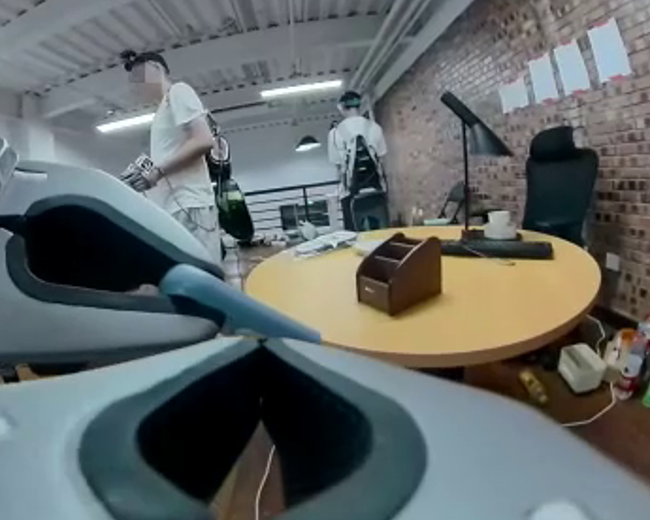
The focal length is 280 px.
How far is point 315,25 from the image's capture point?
8.868 feet

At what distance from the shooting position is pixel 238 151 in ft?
15.035

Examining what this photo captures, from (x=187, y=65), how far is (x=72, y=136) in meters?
2.777

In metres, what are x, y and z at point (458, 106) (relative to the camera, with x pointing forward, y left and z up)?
(0.884, -0.490, 0.506)

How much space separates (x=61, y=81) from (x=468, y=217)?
16.221ft

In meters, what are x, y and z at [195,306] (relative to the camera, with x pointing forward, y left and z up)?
(0.112, 0.053, -0.021)

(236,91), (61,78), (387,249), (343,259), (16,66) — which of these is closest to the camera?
(387,249)

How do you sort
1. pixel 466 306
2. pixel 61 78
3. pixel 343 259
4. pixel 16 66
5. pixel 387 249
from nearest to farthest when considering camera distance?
pixel 466 306 < pixel 387 249 < pixel 343 259 < pixel 16 66 < pixel 61 78

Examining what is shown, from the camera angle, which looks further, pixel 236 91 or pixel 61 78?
pixel 236 91

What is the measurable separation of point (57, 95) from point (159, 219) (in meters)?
4.982

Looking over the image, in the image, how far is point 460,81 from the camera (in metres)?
2.423

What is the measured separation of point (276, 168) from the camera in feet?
15.525

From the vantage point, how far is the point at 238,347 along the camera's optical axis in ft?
0.330

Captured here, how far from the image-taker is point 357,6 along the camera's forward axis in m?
2.530

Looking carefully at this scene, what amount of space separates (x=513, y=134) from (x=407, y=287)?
2.221 m

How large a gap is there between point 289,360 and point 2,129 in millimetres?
4900

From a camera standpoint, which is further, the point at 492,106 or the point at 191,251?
the point at 492,106

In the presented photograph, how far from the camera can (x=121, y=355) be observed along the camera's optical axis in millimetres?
84

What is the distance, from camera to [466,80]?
2325 millimetres

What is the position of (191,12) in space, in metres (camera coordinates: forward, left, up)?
(1.990, 1.290, 2.529)

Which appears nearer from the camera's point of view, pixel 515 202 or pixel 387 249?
pixel 387 249

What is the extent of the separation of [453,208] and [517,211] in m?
0.933

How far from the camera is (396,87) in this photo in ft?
12.722
